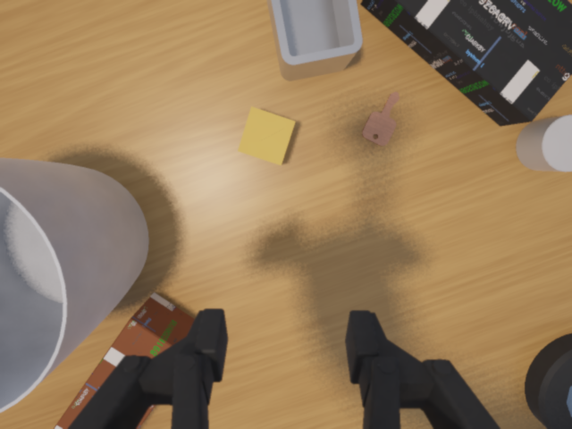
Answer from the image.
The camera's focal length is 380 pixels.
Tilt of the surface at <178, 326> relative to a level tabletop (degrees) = 90
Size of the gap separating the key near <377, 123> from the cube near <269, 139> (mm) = 51
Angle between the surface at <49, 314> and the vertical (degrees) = 6
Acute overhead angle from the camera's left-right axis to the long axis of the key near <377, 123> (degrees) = 65
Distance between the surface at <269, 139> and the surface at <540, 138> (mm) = 184
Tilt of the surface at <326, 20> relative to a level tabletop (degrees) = 0
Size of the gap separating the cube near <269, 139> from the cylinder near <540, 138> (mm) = 167
